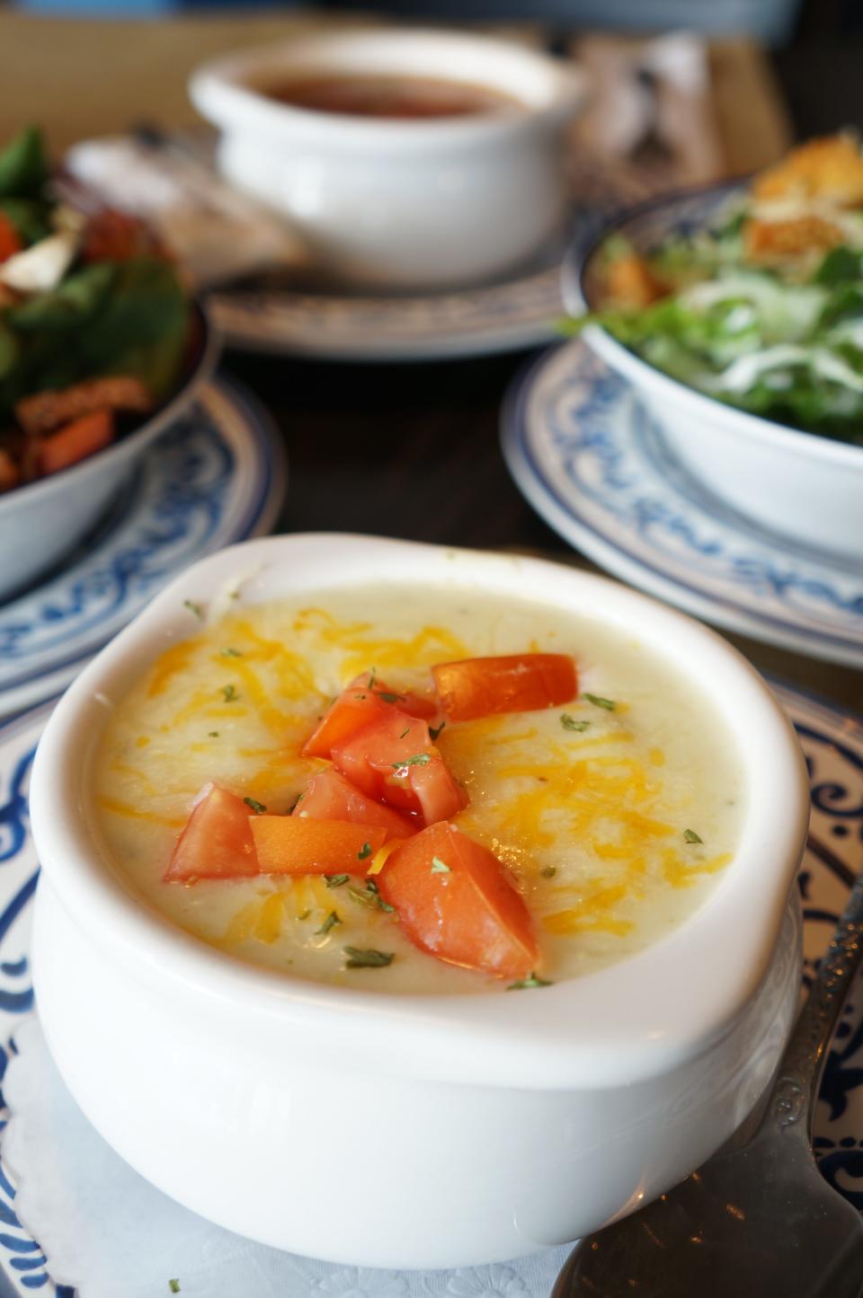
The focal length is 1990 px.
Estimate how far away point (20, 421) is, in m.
0.483
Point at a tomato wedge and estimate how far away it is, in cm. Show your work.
Pixel: (459, 902)
Edges: (401, 846), (530, 970)
Size in pixels = √((530 - 401)² + (970 - 846)²) = 179 px
True size ≈ 2.7 cm
Depth = focal length × true size / size in pixels = 1990 × 2.7 / 179 = 30.0 cm
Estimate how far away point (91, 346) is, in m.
0.508
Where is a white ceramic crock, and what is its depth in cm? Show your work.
Pixel: (411, 1064)
Edges: (37, 986), (796, 997)
Size in pixels = √((796 - 37)² + (997 - 986)²) = 759 px
True size ≈ 11.1 cm
Depth = focal length × true size / size in pixels = 1990 × 11.1 / 759 = 29.1 cm
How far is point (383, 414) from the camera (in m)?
0.585
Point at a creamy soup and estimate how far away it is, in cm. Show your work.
Pixel: (525, 783)
Edges: (99, 757), (738, 804)
Size in pixels = √((738 - 99)² + (804 - 757)²) = 641 px
True size ≈ 10.7 cm
Depth = focal length × true size / size in pixels = 1990 × 10.7 / 641 = 33.2 cm
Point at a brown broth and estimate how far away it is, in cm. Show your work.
Pixel: (389, 96)
Edges: (262, 91), (521, 104)
Size in pixels = √((521 - 262)² + (104 - 91)²) = 259 px
True size ≈ 9.2 cm
Depth = focal length × true size / size in pixels = 1990 × 9.2 / 259 = 70.7 cm
